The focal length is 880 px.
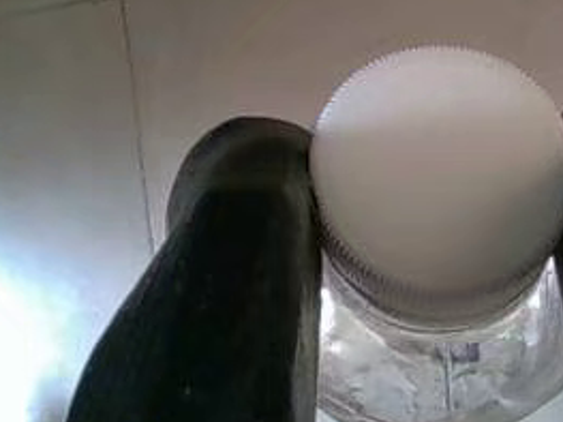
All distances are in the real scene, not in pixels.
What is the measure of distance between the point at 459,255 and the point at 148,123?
672 millimetres

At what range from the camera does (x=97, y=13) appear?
0.755 metres

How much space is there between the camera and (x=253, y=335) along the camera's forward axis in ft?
0.211

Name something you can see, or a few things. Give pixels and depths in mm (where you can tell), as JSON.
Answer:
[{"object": "white cap", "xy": [446, 178], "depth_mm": 85}, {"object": "clear bottle", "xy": [446, 328]}]

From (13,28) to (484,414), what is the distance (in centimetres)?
73.7

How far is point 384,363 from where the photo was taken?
11.2 cm

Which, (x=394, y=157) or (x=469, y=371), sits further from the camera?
(x=469, y=371)

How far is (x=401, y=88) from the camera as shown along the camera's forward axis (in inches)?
3.47

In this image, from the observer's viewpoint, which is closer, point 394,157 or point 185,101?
point 394,157

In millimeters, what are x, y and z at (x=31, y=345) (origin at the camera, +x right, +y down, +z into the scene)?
(-208, 110, 772)

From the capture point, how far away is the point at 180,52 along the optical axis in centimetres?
73.4

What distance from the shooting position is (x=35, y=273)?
768 millimetres

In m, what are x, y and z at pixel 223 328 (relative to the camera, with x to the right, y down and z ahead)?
(-0.004, 0.008, 0.064)

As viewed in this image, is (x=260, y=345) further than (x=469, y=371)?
No

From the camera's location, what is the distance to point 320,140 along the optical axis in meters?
0.088

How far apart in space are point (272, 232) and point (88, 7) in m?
0.727

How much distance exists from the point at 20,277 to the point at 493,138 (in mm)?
731

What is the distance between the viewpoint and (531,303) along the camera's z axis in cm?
9.7
